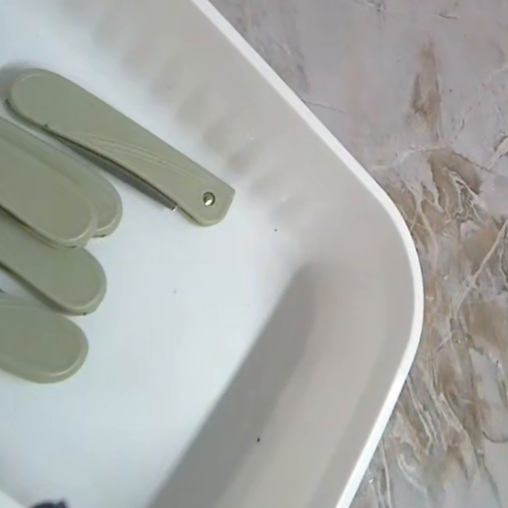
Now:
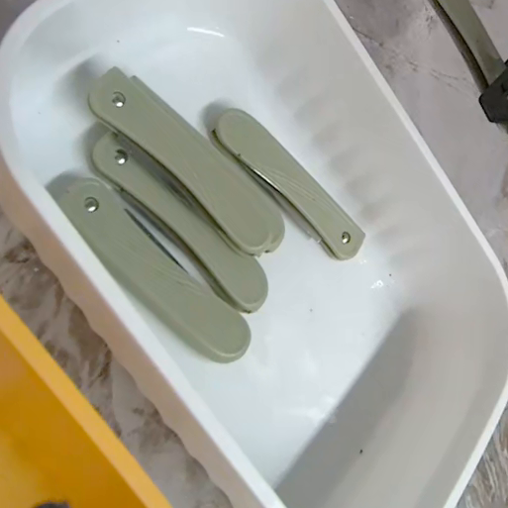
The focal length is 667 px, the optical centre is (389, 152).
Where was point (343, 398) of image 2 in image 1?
[228, 384]
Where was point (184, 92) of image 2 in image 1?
out of view
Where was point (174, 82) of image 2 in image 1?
out of view
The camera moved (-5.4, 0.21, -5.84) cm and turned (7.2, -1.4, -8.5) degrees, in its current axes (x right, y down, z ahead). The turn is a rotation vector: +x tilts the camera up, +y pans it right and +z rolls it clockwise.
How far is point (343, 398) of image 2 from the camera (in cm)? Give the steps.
In image 1: (228, 384)
Lens distortion: small, but non-square pixels can throw off triangulation
Depth ~ 32.9 cm
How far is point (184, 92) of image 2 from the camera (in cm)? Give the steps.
In image 1: out of view, so can't triangulate
Depth ~ 31.8 cm
